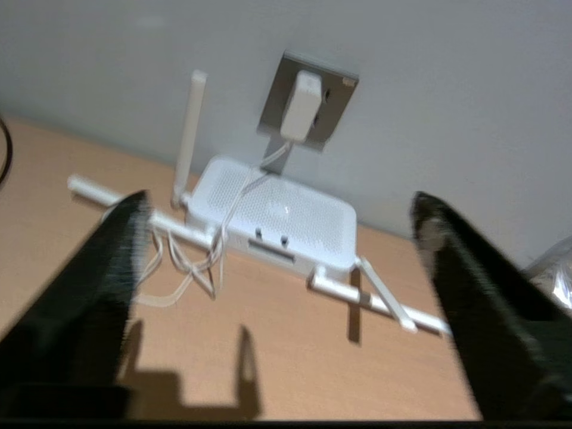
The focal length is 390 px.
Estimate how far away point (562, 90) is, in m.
0.415
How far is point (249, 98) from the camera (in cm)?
48.5
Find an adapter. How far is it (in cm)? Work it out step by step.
Location: (300, 105)
Opposite edges: (291, 141), (314, 73)
Size in the image = √((314 − 291)² + (141 − 73)²) = 72 px
Actual size ≈ 8.0 cm
Distance from the camera = focal length × actual size ÷ size in the image = 390 × 8.0 ÷ 72 = 43.3 cm
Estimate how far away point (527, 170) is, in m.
0.474
